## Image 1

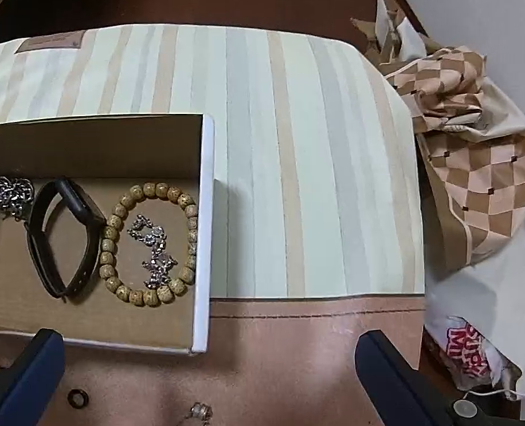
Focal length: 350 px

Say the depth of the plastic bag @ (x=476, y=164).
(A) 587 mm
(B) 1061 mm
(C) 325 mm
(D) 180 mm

(A)

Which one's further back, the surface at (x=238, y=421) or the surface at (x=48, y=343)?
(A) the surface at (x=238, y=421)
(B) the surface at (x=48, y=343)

(A)

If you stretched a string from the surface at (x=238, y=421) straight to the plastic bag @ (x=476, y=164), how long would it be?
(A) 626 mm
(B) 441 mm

(A)

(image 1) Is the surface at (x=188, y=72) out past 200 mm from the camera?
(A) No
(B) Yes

(B)

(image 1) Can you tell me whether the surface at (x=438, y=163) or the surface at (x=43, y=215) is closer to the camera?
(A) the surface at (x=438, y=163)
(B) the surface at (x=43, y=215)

(B)

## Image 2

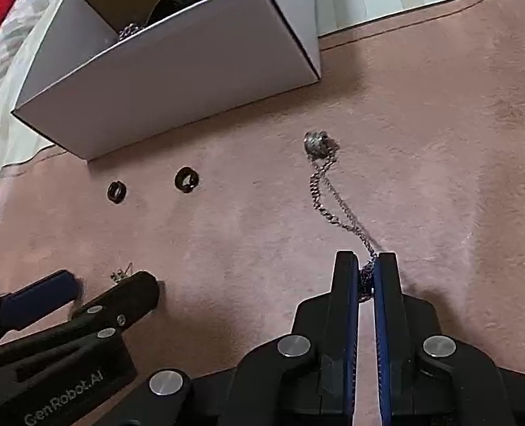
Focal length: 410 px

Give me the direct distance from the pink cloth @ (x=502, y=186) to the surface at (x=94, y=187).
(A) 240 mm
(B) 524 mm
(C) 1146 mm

(A)

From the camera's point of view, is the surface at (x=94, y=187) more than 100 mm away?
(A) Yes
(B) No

(A)

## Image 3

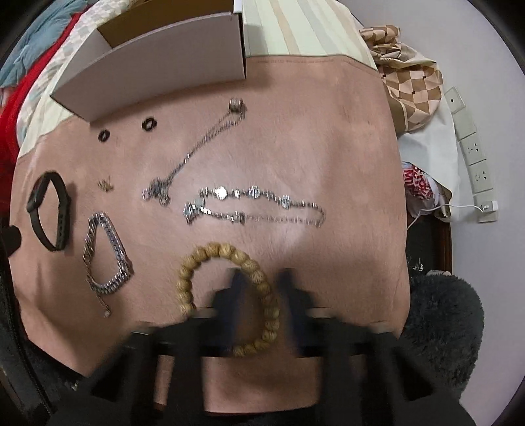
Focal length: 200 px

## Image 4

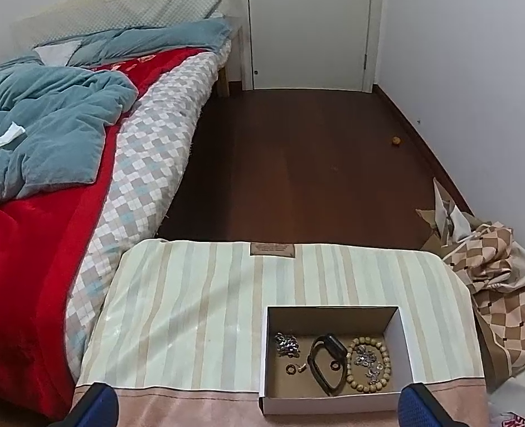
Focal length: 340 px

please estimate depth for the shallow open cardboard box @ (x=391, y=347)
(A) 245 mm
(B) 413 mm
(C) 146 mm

(B)

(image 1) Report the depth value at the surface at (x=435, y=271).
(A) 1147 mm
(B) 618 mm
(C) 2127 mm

(B)

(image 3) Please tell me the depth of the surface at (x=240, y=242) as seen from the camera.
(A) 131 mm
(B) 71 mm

(A)

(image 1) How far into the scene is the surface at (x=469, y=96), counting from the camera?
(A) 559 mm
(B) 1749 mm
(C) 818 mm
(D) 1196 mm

(A)

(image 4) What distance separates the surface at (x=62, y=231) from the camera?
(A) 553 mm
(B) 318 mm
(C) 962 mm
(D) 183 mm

(A)

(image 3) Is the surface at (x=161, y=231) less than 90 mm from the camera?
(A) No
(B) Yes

(A)

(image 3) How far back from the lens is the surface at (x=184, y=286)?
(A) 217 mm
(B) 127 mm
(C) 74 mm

(B)

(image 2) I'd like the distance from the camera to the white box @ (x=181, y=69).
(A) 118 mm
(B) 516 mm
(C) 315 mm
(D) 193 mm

(D)

